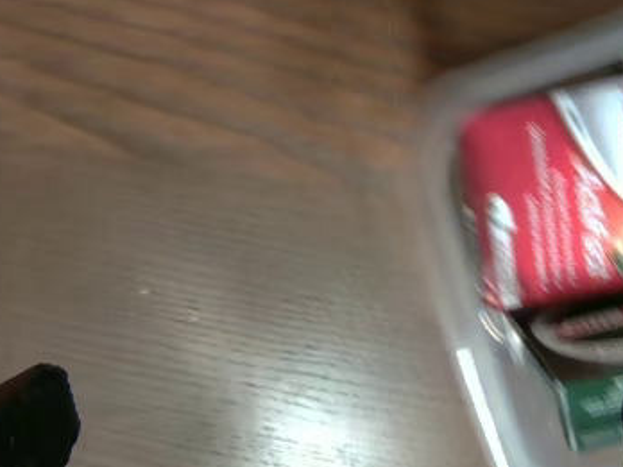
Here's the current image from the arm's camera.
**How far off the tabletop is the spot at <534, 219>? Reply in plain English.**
Relative to the tabletop, the height of the spot at <534, 219> is 1.3 inches.

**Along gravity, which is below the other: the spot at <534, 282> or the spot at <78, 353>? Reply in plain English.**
Of the spot at <534, 282> and the spot at <78, 353>, the spot at <78, 353> is lower.

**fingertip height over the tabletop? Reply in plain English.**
The fingertips are 5.4 inches off the tabletop.

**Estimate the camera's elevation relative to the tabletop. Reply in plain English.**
The lens's height over the tabletop is 9.0 inches.

